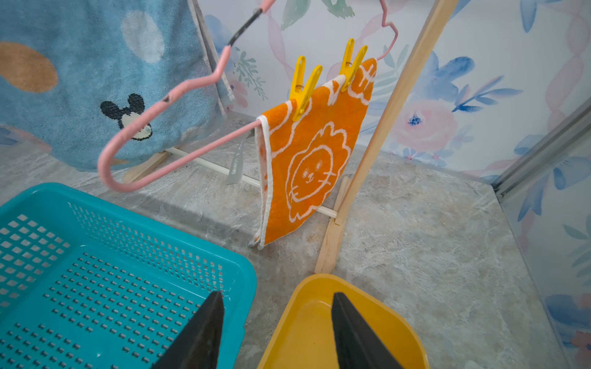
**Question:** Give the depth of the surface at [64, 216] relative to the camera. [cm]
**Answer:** Roughly 31.8 centimeters from the viewpoint.

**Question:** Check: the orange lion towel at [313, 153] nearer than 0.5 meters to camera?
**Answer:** Yes.

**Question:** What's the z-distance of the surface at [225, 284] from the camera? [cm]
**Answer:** Looks like 28.1 centimeters.

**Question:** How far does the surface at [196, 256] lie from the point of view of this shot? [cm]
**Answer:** Somewhere near 27.2 centimeters.

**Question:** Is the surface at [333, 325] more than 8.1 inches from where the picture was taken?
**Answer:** No.

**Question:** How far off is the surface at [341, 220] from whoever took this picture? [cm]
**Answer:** I'd estimate 38.3 centimeters.

